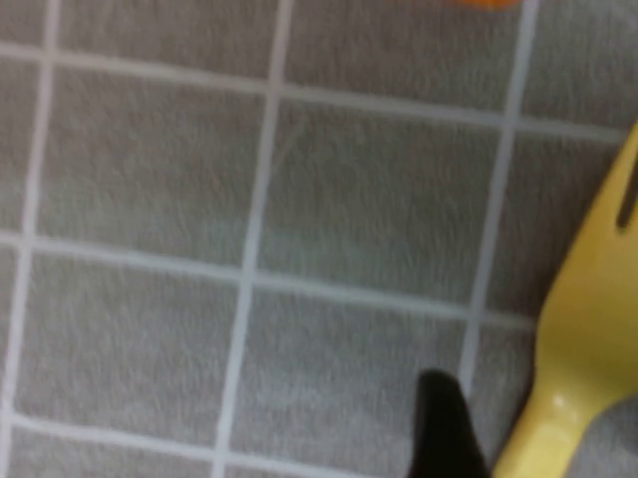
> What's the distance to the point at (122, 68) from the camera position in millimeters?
about 127 mm
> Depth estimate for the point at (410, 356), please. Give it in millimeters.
about 126 mm
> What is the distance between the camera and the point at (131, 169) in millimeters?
about 128 mm
